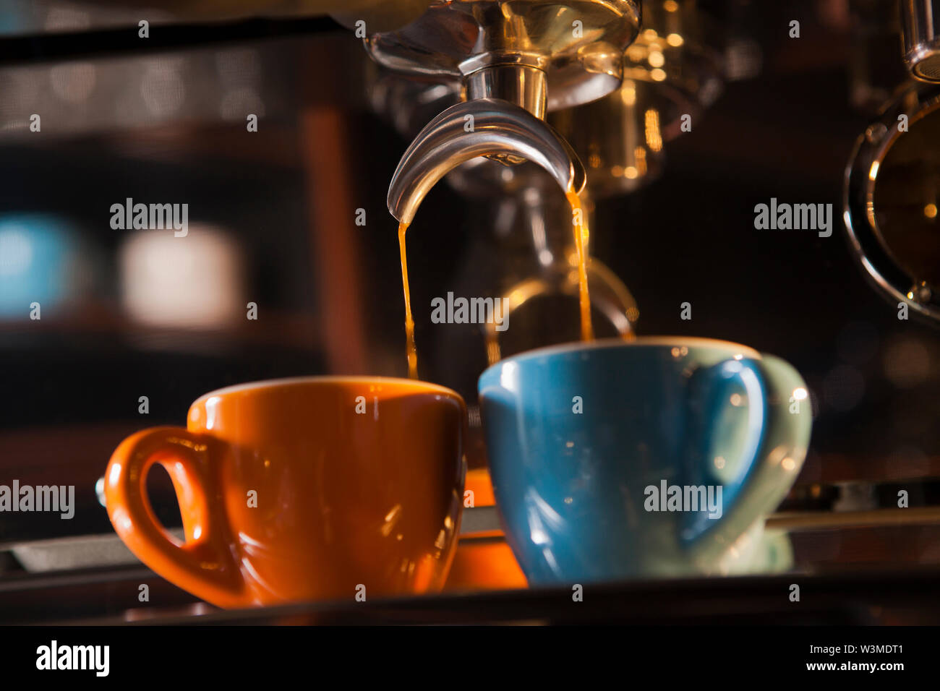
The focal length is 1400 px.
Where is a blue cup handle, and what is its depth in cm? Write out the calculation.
Location: (753, 440)
Endpoints: (711, 559), (766, 355)
Span in pixels = sqrt((766 - 711)^2 + (559 - 355)^2) = 211 px
True span: about 4.8 cm
Distance = focal length * true span / span in pixels = 1400 * 4.8 / 211 = 31.8 cm
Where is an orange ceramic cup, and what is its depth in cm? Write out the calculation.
Location: (301, 490)
Endpoints: (110, 509), (463, 473)
Span in pixels = sqrt((463 - 110)^2 + (509 - 473)^2) = 355 px
True span: about 8.4 cm
Distance = focal length * true span / span in pixels = 1400 * 8.4 / 355 = 33.1 cm
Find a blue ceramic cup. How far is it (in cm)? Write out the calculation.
Location: (640, 456)
Endpoints: (491, 473), (807, 436)
Span in pixels = sqrt((807 - 491)^2 + (473 - 436)^2) = 318 px
True span: about 7.3 cm
Distance = focal length * true span / span in pixels = 1400 * 7.3 / 318 = 32.1 cm
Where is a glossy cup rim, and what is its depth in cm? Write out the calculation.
Location: (627, 343)
Endpoints: (484, 369), (757, 350)
Span in pixels = sqrt((757 - 484)^2 + (369 - 350)^2) = 274 px
True span: about 6.4 cm
Distance = focal length * true span / span in pixels = 1400 * 6.4 / 274 = 32.7 cm
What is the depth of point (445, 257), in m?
0.459
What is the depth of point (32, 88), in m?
0.456
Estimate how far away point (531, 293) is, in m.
0.458
